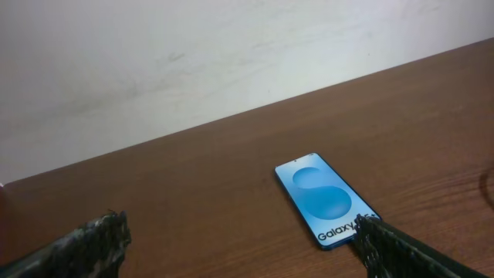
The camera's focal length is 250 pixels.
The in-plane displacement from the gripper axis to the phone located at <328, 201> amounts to 0.101 meters to the right and 0.133 meters down.
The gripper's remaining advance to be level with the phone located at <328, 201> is 0.173 meters.
